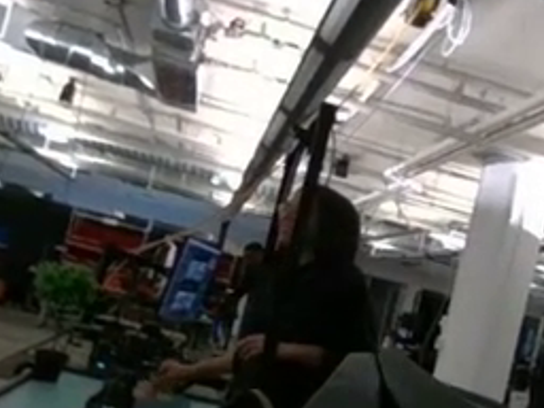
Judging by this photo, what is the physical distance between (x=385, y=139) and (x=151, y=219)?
2.11 meters

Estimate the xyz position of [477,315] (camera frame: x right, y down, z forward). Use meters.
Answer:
(1.497, 0.811, 4.881)

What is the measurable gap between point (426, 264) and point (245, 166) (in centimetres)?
175.8

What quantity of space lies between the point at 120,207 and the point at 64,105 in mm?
956

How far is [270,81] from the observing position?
203.60 inches

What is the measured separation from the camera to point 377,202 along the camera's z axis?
5.88m

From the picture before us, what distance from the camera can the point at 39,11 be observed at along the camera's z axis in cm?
526.8

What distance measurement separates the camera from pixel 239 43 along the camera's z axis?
4739 millimetres

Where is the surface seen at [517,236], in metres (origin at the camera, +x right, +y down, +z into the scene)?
(1.800, 0.240, 4.931)

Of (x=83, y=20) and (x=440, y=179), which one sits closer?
(x=83, y=20)

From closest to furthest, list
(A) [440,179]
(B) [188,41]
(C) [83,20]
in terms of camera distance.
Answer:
(B) [188,41], (C) [83,20], (A) [440,179]

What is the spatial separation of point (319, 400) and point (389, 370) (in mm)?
16

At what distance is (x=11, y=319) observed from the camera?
22.228 ft

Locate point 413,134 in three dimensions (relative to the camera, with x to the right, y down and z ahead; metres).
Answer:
(1.153, -0.554, 5.597)

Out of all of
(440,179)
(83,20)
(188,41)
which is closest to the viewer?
(188,41)

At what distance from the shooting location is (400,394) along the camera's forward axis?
0.09m

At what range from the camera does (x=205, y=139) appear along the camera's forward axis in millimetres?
5977

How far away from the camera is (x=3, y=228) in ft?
20.13

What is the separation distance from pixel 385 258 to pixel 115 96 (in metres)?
2.66

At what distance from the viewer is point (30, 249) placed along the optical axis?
20.039ft

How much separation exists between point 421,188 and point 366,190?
46.9 centimetres

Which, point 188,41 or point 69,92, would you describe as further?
point 69,92
